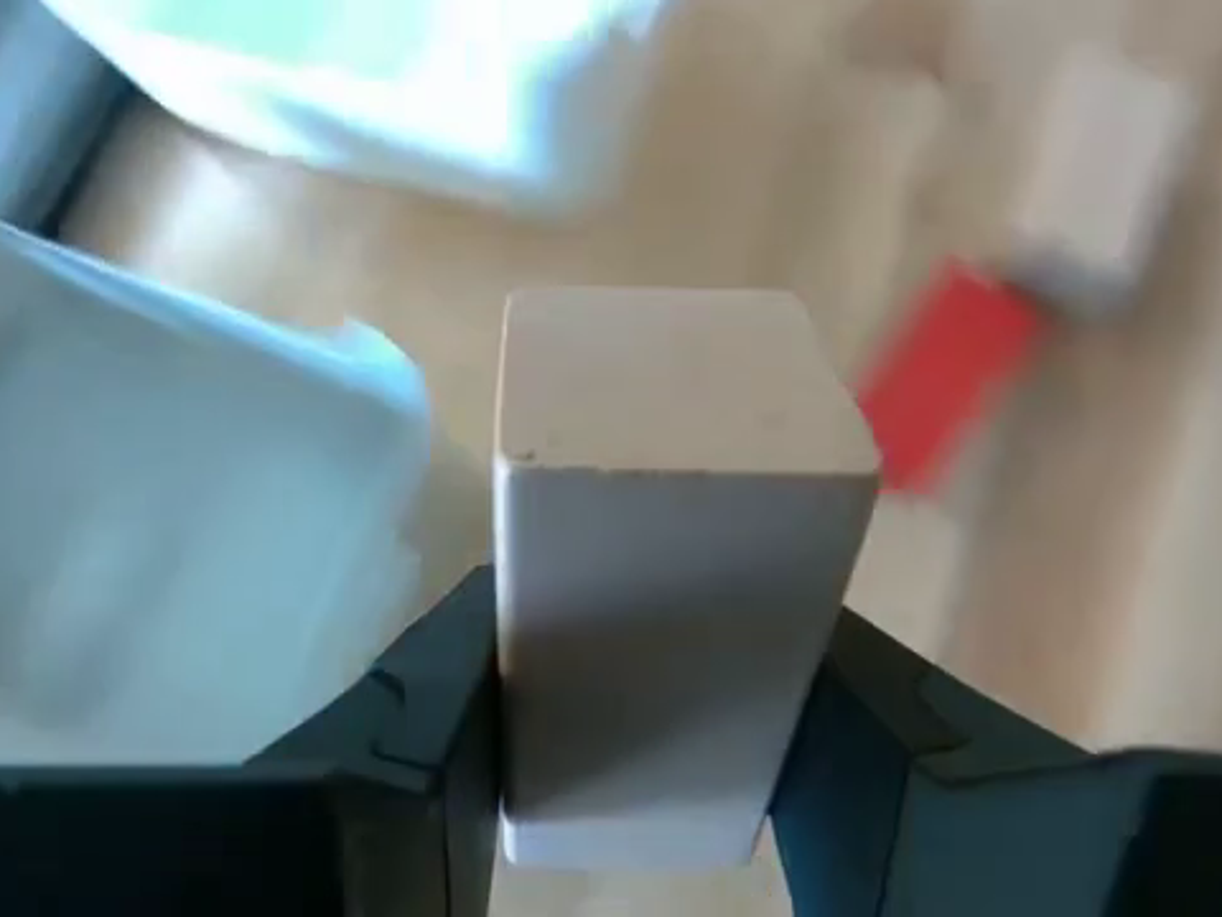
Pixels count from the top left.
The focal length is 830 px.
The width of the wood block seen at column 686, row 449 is 2.9 cm.
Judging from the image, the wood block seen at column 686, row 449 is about 6.3 cm long.
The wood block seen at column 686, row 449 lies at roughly 6.4 cm from the camera.
